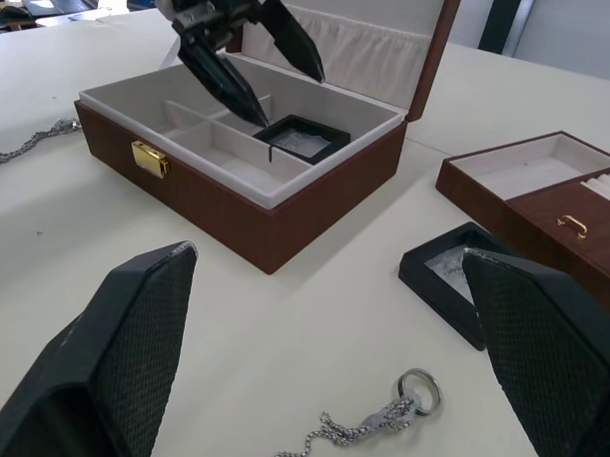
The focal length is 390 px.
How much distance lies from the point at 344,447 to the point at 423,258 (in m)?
0.13

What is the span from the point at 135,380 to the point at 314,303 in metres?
0.17

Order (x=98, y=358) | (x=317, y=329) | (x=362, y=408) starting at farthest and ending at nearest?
(x=317, y=329) > (x=362, y=408) > (x=98, y=358)

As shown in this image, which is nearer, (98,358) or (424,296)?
(98,358)

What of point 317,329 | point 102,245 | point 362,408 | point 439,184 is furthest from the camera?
point 439,184

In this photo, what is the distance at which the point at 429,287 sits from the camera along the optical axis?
235 millimetres

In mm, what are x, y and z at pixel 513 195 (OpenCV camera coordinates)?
(170, -27, 316)

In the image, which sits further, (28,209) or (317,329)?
(28,209)

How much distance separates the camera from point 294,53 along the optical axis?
0.32m

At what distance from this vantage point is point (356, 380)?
0.20 m

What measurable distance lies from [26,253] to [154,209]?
3.44 inches

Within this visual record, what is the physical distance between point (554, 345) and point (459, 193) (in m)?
0.26

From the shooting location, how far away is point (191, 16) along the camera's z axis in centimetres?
26.0

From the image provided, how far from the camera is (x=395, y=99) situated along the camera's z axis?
1.117ft

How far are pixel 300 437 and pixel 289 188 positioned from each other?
0.429ft

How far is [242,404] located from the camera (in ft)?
0.61

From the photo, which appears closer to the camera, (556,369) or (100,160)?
(556,369)

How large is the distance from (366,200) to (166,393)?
0.840ft

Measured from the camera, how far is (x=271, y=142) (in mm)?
354

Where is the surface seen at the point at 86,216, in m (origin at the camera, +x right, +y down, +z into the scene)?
(-0.163, -0.009, 0.285)

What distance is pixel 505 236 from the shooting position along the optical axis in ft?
0.92

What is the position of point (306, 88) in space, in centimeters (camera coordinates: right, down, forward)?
(0.2, -13.0, 36.1)

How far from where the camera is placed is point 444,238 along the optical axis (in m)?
0.26
